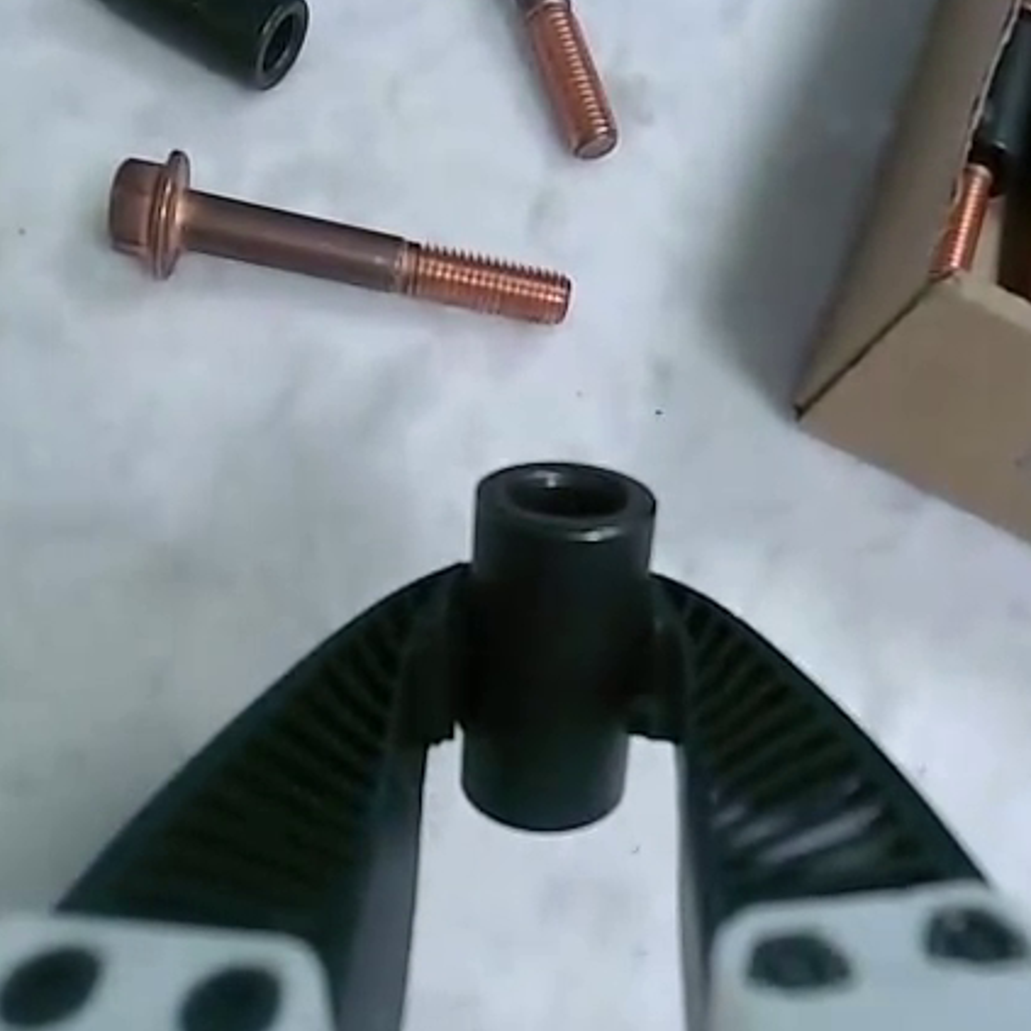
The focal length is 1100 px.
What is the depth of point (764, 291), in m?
0.20
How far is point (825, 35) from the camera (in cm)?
22.8
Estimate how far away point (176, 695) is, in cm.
15.4
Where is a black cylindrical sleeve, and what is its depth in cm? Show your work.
Position in the image: (561, 708)
Opposite edges: (552, 830), (561, 467)
Size in the image = sqrt((561 - 552)^2 + (830 - 467)^2) = 363 px
Physical size ≈ 4.2 cm
Distance = focal length * physical size / size in the image = 1100 * 4.2 / 363 = 12.7 cm
